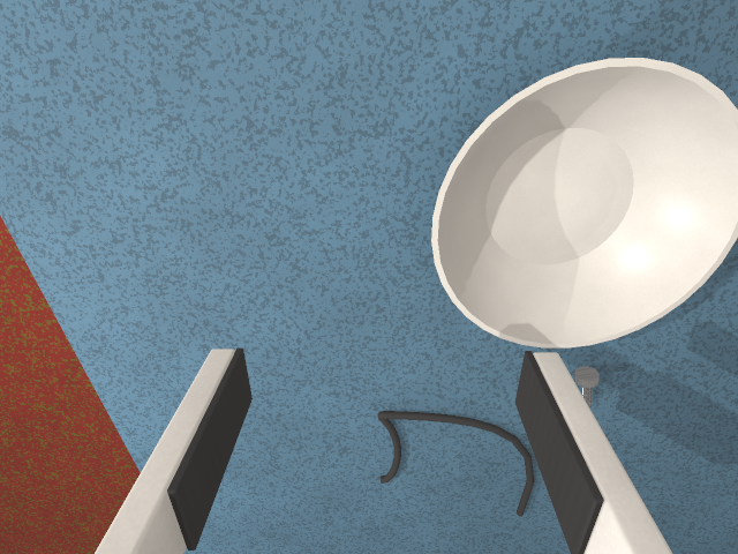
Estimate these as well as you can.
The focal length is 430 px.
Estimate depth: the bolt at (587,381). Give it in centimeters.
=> about 27.8 centimetres
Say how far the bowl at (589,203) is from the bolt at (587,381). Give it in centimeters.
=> about 11.9 centimetres
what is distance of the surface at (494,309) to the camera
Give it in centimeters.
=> about 23.5 centimetres
